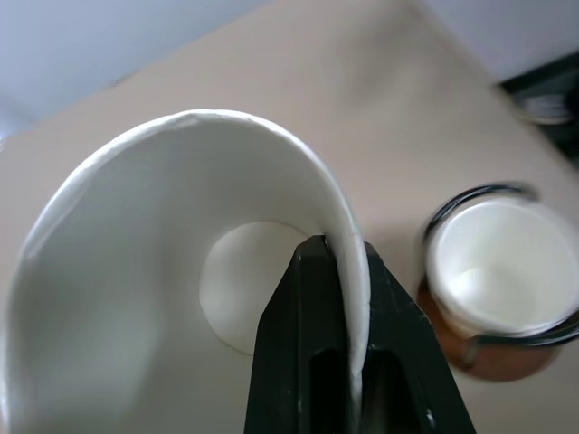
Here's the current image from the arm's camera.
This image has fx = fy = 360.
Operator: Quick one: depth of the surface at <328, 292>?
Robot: 6.6 cm.
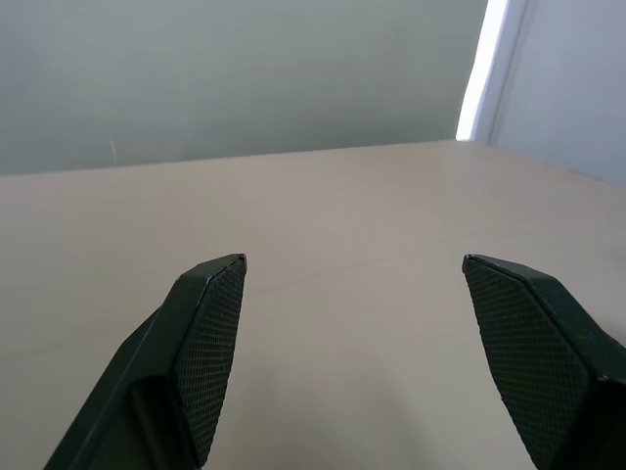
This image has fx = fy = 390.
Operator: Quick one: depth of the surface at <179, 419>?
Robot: 6.2 cm.
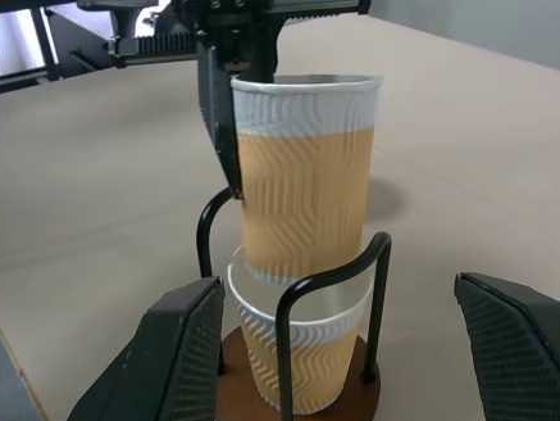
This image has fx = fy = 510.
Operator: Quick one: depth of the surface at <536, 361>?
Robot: 7.2 cm.
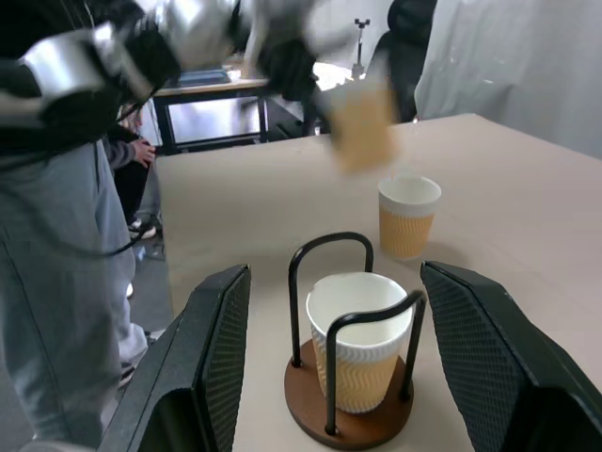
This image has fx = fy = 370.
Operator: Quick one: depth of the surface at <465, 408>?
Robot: 8.0 cm.
